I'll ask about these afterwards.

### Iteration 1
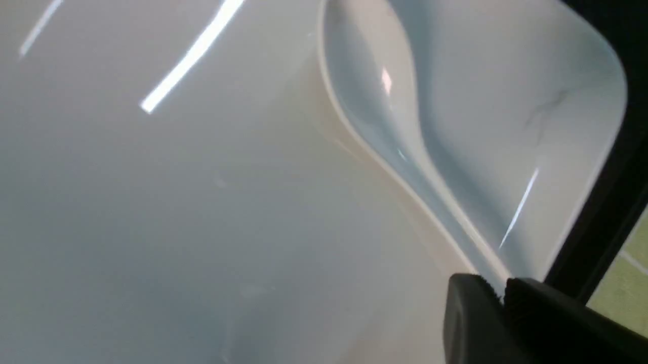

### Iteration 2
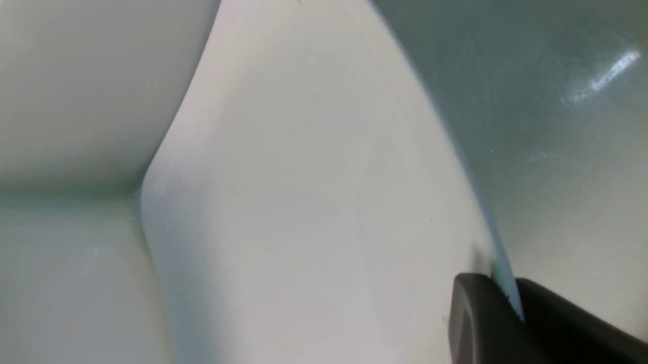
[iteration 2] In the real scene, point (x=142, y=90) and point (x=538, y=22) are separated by twenty-one centimetres, point to point.
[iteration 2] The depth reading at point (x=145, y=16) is twenty-three centimetres.
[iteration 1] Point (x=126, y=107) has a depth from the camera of seventeen centimetres.
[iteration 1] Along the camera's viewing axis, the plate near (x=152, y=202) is seventeen centimetres out.
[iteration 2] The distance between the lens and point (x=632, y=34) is twenty-one centimetres.
